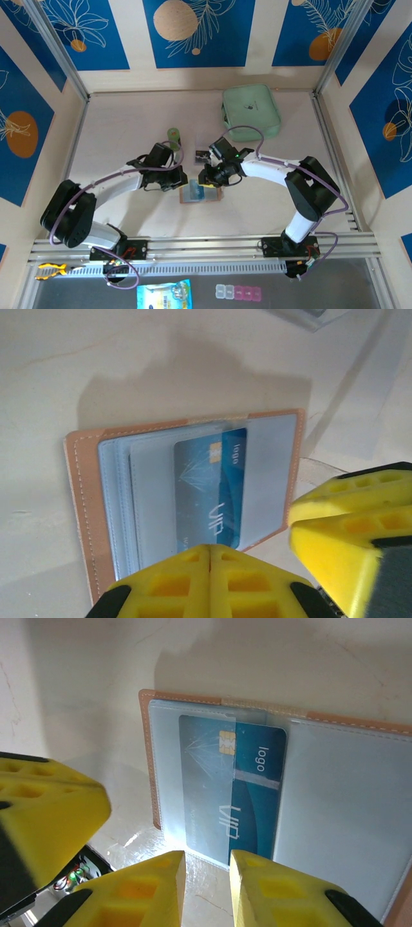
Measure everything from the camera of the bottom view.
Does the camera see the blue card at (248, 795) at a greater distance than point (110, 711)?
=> no
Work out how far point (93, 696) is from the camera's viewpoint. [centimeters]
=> 20.0 centimeters
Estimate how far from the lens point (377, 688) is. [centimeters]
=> 8.5 centimeters
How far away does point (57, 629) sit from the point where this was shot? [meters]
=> 0.199 meters
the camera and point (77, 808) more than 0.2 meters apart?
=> no
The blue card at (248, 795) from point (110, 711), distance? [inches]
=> 5.1 inches
